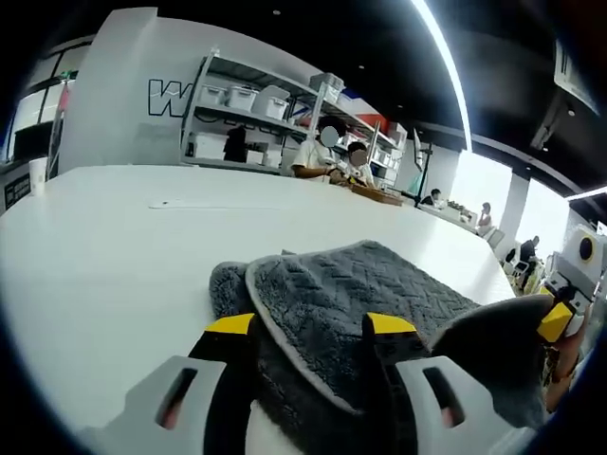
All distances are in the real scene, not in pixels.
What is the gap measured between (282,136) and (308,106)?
0.70 metres

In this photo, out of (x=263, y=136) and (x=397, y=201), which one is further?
(x=263, y=136)

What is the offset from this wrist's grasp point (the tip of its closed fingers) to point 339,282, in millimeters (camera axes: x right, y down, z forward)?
(34, 4, 64)

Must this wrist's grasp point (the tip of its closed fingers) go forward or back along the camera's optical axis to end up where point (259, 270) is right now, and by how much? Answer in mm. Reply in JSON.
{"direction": "forward", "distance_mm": 40}

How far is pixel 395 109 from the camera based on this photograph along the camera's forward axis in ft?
12.19

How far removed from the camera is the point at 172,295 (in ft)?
0.42

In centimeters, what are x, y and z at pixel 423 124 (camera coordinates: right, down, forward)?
(303.5, -266.8, 403.0)

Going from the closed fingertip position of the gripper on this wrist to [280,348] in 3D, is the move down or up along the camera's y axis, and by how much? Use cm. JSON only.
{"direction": "down", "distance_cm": 2.0}

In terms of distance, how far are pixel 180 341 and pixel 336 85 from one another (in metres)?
3.19

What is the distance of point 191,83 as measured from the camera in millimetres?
1694

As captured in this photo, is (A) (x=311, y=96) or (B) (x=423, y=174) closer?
(B) (x=423, y=174)

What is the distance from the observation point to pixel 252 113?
1823 mm

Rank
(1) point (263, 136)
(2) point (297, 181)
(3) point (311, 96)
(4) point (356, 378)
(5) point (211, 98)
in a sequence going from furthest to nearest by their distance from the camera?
1. (1) point (263, 136)
2. (3) point (311, 96)
3. (5) point (211, 98)
4. (2) point (297, 181)
5. (4) point (356, 378)

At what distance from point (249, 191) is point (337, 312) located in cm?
48.8

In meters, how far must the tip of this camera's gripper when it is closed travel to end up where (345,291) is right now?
0.07

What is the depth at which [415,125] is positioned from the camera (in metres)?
4.25

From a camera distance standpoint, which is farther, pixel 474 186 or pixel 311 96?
pixel 474 186

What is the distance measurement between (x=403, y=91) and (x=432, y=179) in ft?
9.38

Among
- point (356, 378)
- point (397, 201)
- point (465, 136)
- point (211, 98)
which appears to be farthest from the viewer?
point (465, 136)

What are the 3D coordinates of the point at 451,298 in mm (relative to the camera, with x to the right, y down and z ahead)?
(185, 90, 193)

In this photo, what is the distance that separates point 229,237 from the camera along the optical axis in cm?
25.6

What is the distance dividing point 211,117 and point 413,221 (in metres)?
2.58

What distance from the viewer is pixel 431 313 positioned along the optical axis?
16.0cm

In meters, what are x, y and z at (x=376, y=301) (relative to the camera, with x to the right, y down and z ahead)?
(0.065, 0.069, 0.169)

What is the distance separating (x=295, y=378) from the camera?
0.277ft

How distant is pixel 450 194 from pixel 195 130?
587.5 cm

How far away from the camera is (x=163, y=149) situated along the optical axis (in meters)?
1.38
